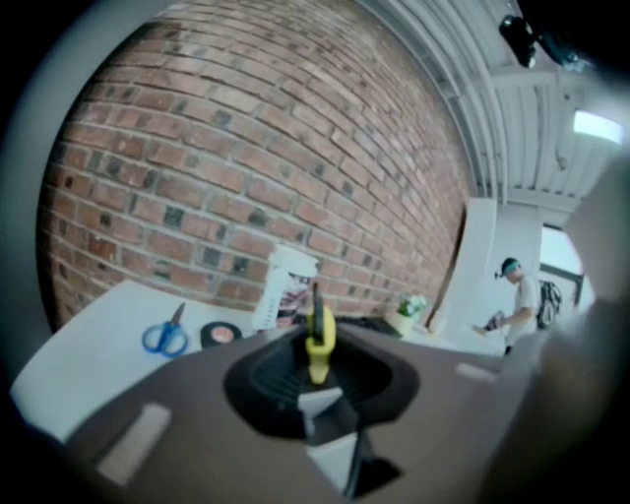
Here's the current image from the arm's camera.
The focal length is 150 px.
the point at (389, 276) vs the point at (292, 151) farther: point at (389, 276)
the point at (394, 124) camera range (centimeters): 43.4
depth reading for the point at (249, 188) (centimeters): 28.9
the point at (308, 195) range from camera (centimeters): 35.4
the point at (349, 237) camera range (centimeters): 44.4
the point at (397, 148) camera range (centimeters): 46.4
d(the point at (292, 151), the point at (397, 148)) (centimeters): 43.3
